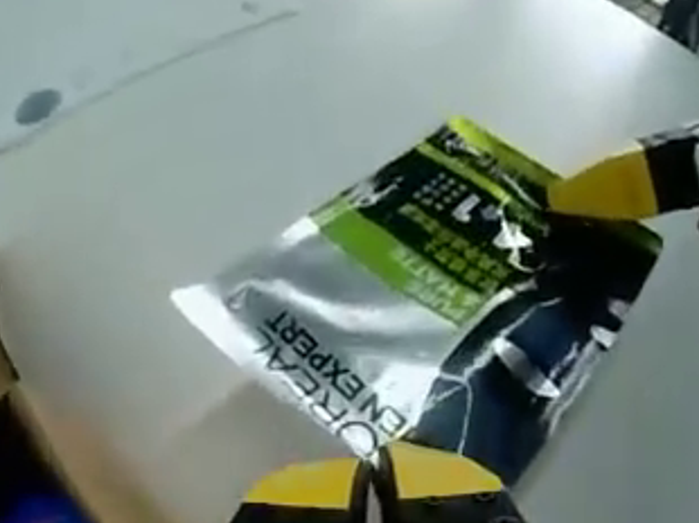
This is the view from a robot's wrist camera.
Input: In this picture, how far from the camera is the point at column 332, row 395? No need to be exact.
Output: 5 inches
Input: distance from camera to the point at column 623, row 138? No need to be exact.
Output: 14 inches
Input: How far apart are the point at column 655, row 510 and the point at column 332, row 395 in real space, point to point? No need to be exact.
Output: 7 inches
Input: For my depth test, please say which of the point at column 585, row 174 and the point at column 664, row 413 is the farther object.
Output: the point at column 664, row 413
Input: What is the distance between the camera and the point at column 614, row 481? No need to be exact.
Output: 7 inches
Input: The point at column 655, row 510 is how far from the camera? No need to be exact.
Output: 7 inches
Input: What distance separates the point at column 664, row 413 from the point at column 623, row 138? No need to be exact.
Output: 9 inches
